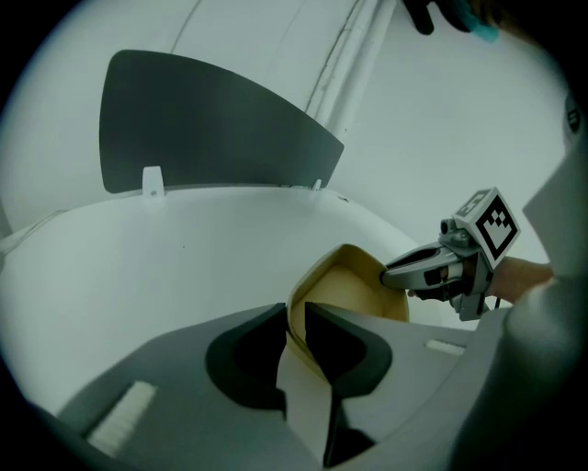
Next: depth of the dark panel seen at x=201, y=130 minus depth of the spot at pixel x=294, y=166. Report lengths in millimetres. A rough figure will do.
-256 mm.
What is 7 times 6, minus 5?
37
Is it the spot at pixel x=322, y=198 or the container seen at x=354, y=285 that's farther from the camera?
The spot at pixel x=322, y=198.
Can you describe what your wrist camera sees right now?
A pale surface fills much of the view, with a dark grey panel standing at its back against a light wall. Black gripper fingers are at the bottom, in front of a yellowish open container. On the right, a hand-held gripper device with a black-and-white square marker reaches to the container's edge.
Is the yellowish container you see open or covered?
Open
